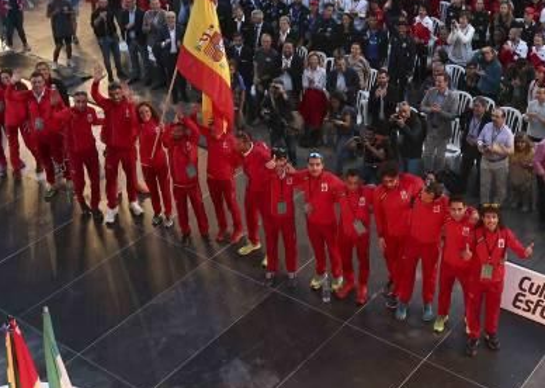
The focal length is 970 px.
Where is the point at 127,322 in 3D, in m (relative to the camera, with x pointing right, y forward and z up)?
(-1.46, 10.08, -1.30)

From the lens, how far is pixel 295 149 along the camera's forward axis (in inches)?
509

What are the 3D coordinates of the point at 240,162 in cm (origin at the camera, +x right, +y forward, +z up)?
(-33, 1039, 34)

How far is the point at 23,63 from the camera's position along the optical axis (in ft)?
53.8

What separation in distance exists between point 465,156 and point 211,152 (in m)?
3.20

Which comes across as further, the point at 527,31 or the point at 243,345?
the point at 527,31

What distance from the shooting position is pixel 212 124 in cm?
1039

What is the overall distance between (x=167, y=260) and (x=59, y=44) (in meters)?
6.08

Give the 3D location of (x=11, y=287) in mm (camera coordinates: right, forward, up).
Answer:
(-2797, 10794, -996)

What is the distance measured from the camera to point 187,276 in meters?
10.7

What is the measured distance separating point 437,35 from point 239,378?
703cm

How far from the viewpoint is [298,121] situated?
1248 cm

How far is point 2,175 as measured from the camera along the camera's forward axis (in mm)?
12995

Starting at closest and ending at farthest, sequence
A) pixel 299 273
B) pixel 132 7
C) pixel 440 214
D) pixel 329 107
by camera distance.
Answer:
1. pixel 440 214
2. pixel 299 273
3. pixel 329 107
4. pixel 132 7

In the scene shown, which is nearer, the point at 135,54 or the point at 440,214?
the point at 440,214

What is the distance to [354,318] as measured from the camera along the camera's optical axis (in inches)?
390

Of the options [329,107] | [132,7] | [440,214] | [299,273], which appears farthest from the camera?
[132,7]

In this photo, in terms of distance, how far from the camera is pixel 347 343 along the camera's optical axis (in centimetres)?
955

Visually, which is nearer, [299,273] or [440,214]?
[440,214]

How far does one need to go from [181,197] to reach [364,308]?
7.95 ft

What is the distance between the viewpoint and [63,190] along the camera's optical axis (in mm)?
12469

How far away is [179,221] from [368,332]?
2767 millimetres

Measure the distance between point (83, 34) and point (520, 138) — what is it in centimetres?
932
